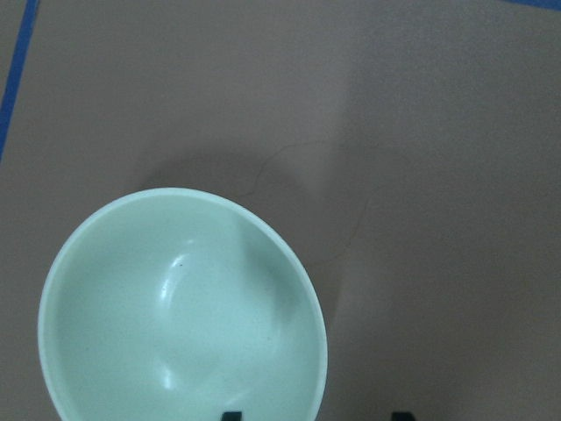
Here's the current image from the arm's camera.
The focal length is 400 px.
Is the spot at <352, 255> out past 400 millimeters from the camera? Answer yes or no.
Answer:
no
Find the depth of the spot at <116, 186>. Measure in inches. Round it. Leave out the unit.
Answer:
9
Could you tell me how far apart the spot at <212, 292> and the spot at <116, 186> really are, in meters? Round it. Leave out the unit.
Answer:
0.09
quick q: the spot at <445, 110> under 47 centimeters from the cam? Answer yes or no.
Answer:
yes
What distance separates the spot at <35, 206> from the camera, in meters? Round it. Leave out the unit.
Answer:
0.25
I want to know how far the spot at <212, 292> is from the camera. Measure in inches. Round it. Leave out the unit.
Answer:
9
